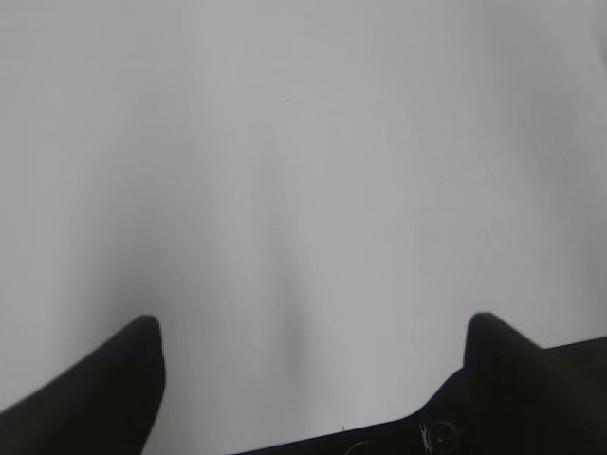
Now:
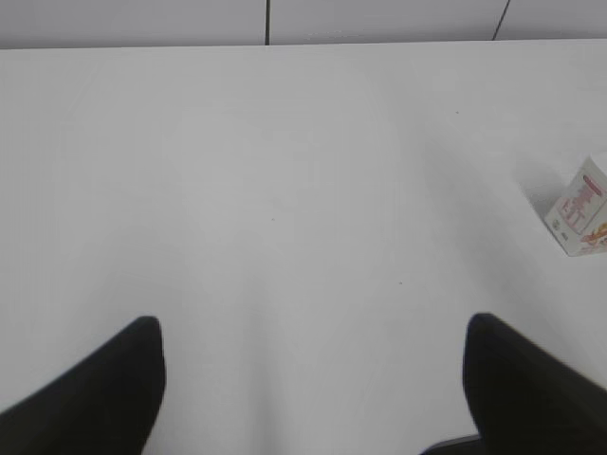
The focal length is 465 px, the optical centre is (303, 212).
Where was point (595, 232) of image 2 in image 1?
out of view
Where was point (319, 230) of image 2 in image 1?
[342, 120]
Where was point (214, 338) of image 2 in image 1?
[225, 258]
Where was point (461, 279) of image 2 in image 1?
[509, 181]
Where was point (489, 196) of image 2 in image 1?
[556, 67]
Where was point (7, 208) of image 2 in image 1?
out of view
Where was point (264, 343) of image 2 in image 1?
[280, 262]
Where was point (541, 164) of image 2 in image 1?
out of view
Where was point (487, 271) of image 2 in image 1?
[541, 170]
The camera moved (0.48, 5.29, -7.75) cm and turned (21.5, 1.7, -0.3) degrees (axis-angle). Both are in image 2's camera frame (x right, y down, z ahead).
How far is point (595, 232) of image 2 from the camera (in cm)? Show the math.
Match in image 1: out of view, so can't triangulate
Depth: about 44.2 cm
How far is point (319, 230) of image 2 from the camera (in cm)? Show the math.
Match in image 1: (342, 120)
Lens distortion: small
Corrected for the turn = (342, 120) rotated by (-21.5, -1.7, 0.3) degrees = (328, 297)
Shift in y = 297 - 230 = 67 px
Pixels from centre = 297 - 212 = 85 px
Depth = (focal length * move down - pixels from centre * move ahead) / shift = (465 * 5.29 - 85 * (-7.75)) / 67 = (2459.85 - (-658.75)) / 67 = 3118.6 / 67 = 46.5 cm
